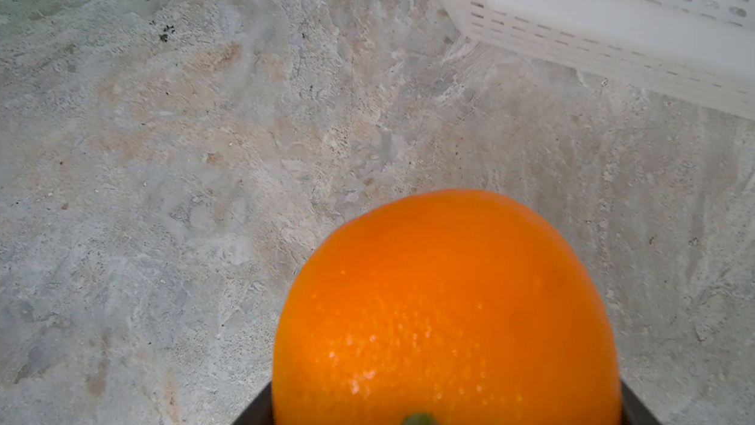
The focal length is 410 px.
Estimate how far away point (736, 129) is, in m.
0.232
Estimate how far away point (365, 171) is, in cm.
23.5
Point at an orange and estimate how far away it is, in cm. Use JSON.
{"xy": [445, 332], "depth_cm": 6.7}
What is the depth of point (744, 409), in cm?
20.2
